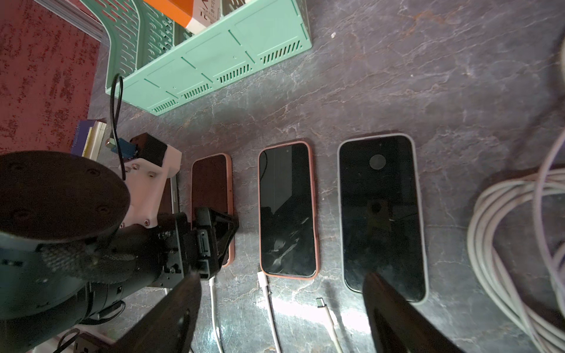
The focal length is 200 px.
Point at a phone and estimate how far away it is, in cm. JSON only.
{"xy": [289, 253], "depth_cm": 23.5}
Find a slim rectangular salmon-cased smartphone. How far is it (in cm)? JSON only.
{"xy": [212, 189], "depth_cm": 30.1}
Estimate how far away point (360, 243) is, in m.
0.207
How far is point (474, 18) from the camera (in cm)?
20.2
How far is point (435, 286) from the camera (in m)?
0.180
